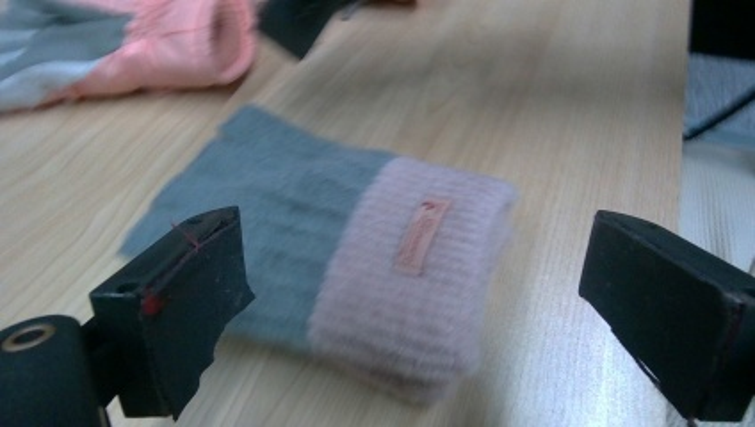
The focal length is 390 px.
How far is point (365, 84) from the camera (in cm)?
24.3
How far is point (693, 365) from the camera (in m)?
0.07
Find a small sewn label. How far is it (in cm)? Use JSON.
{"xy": [431, 210], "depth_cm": 13.6}
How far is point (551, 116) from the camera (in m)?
0.21
